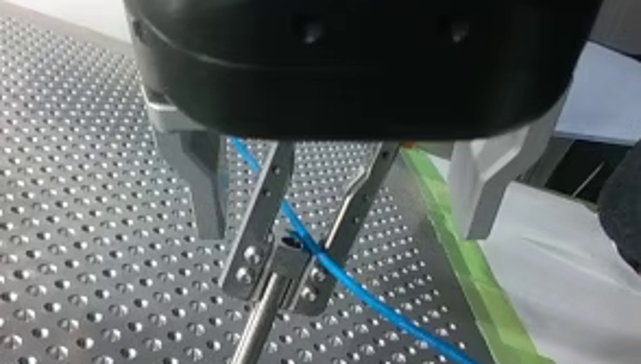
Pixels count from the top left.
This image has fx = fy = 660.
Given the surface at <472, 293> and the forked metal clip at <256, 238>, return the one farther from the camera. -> The surface at <472, 293> is deeper.
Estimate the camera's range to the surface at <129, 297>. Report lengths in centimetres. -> Maybe 34.2 centimeters.
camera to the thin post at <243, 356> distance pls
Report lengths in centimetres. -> Looks like 19.7 centimeters.
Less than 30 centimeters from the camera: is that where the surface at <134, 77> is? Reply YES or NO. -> NO.
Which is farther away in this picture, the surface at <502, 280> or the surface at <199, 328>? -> The surface at <502, 280> sits farther back.
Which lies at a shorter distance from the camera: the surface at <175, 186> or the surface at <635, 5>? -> Closer: the surface at <175, 186>
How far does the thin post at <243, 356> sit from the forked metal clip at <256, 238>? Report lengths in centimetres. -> Around 4.1 centimeters, point to point.
